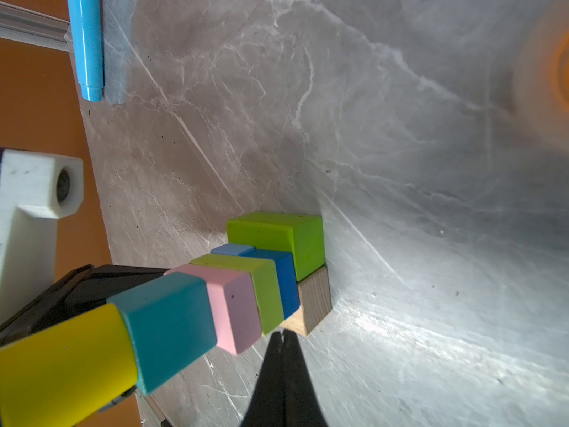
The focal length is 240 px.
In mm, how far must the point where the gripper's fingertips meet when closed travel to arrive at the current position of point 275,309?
24

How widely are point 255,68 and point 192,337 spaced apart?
15.5cm

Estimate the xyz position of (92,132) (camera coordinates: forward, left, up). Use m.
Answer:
(0.463, 0.376, 0.148)

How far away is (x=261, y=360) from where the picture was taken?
0.222 meters

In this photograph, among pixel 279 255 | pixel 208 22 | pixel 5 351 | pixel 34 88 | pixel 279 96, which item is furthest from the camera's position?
pixel 34 88

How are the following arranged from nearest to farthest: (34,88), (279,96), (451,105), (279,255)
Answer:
(451,105)
(279,255)
(279,96)
(34,88)

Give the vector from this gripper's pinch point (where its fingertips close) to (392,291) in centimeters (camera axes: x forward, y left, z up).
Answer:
(3.4, -5.9, 0.9)

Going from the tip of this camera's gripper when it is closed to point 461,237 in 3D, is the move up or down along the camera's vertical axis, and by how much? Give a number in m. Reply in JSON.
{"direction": "up", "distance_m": 0.038}

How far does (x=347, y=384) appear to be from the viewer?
0.161m

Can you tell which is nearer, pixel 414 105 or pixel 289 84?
pixel 414 105

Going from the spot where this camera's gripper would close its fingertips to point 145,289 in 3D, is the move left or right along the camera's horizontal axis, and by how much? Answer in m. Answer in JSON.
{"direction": "left", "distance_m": 0.058}

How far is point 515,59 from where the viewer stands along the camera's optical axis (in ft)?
0.273

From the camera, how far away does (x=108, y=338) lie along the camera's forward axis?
83 mm

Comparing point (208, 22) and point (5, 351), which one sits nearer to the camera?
point (5, 351)

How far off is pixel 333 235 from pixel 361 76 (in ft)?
0.270

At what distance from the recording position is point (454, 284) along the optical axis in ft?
0.360

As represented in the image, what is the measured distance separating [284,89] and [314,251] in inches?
3.81

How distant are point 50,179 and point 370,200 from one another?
0.164m

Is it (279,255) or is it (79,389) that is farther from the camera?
(279,255)

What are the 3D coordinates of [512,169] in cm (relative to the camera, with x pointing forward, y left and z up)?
(9.0, -8.6, 1.6)

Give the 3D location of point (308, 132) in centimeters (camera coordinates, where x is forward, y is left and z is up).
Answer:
(14.5, -1.4, 4.6)

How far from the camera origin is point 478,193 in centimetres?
9.8

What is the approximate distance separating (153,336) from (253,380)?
18.7cm

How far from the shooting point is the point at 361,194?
0.427ft

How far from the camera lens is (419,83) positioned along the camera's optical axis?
0.339ft

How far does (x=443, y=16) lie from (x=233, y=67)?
5.30 inches

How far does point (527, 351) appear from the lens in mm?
98
